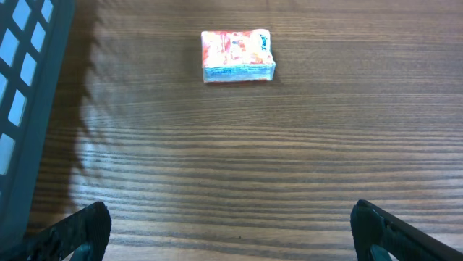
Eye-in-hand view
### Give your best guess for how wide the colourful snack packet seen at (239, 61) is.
69 mm

